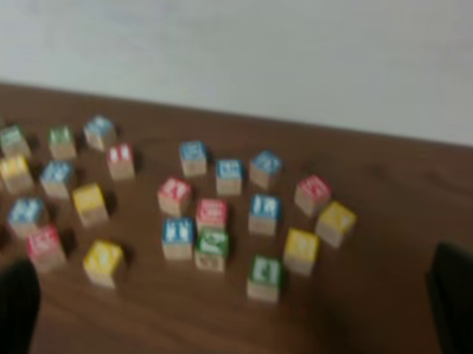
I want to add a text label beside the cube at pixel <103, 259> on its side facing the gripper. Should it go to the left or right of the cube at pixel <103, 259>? Right.
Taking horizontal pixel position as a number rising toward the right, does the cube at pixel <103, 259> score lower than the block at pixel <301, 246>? Yes.
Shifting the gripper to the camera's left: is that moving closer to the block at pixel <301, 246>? No.
